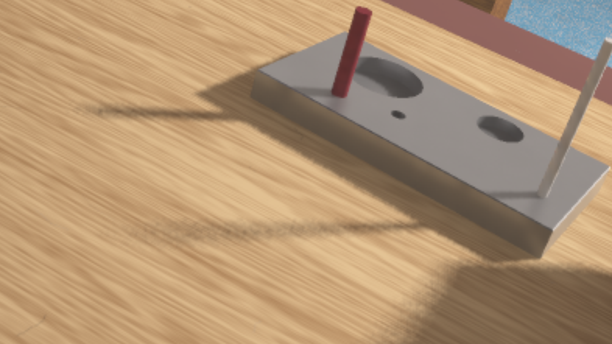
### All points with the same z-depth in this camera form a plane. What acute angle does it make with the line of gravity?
31 degrees

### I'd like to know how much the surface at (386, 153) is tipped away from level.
90 degrees

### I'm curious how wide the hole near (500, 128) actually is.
2.0 centimetres

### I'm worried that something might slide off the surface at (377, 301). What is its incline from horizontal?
0 degrees

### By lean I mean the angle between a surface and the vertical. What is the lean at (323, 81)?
89 degrees

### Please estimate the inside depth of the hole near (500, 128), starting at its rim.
0.5 centimetres

